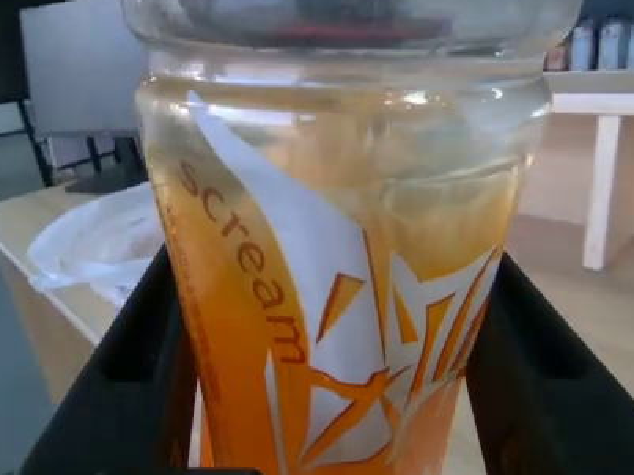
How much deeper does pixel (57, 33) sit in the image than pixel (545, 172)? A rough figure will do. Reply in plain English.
With pixel (545, 172) set to zero depth, pixel (57, 33) sits at 46 centimetres.
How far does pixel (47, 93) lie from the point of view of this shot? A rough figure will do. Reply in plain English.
In this image, the depth of pixel (47, 93) is roughly 115 centimetres.
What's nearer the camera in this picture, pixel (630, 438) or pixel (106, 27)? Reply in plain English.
Between pixel (630, 438) and pixel (106, 27), the one closer to the camera is pixel (630, 438).
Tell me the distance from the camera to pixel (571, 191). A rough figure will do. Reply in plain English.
The distance from the camera to pixel (571, 191) is 63 centimetres.
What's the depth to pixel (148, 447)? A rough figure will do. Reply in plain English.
The image puts pixel (148, 447) at a depth of 7 centimetres.
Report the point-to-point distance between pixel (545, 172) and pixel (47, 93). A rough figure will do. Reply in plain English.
The vector from pixel (545, 172) to pixel (47, 93) has a length of 106 centimetres.
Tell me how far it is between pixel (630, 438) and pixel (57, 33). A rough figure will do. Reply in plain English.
The direct distance between pixel (630, 438) and pixel (57, 33) works out to 130 centimetres.
